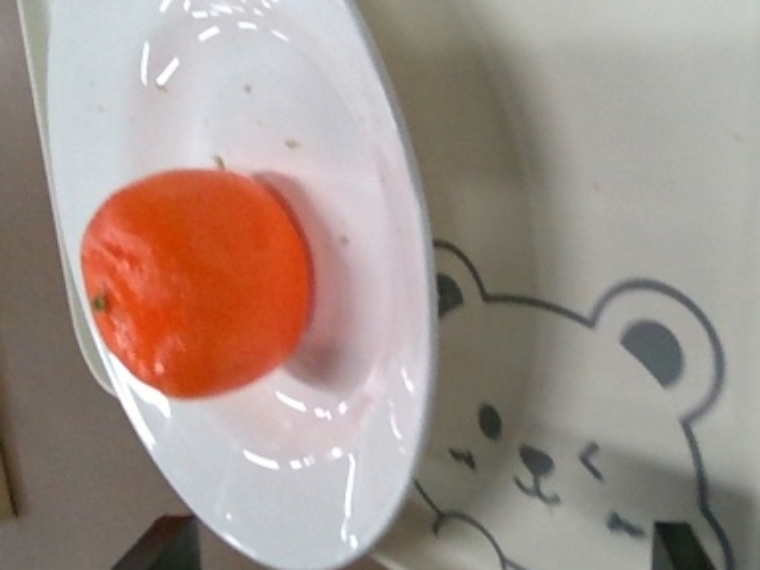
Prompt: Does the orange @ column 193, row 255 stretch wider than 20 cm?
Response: No

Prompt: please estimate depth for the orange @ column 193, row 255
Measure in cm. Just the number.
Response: 21.9

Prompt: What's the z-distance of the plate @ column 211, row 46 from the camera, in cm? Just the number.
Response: 25.2

